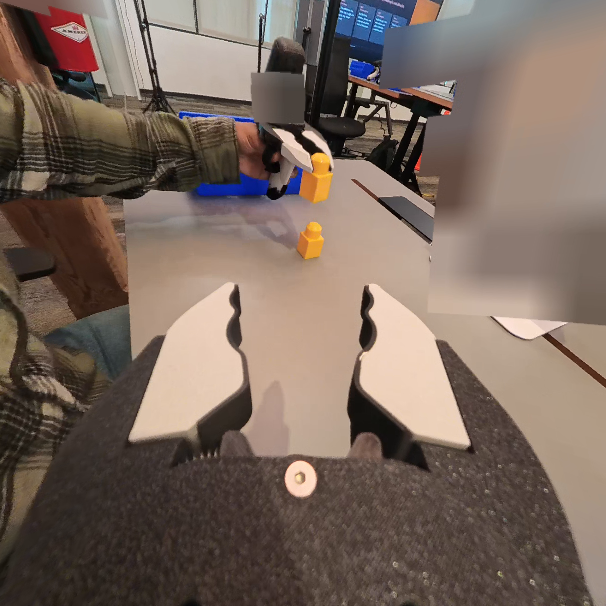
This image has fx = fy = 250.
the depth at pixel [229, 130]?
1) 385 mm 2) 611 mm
1) 385 mm

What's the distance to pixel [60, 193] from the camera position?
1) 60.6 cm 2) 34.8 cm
2) 34.8 cm

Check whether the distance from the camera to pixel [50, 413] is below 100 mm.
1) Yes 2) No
2) No

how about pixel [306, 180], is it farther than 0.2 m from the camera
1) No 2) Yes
2) Yes

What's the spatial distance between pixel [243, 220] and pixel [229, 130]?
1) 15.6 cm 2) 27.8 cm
1) 15.6 cm

